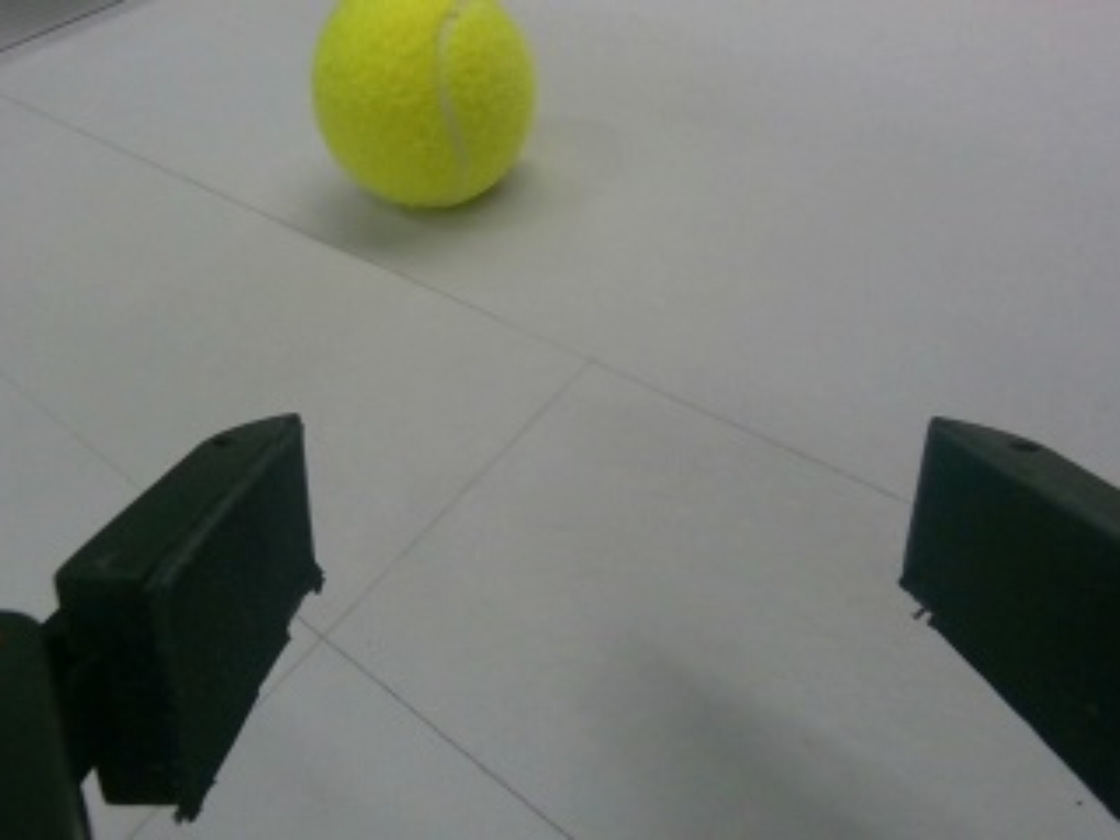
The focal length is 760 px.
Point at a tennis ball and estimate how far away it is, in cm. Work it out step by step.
Pixel: (421, 68)
Opposite edges: (316, 103), (533, 103)
Span in pixels = 533 - 316 = 217 px
True span: about 6.2 cm
Distance = focal length * true span / span in pixels = 760 * 6.2 / 217 = 21.7 cm
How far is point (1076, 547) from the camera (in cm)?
7.0
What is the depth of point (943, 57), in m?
0.293
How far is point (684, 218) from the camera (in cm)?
23.5
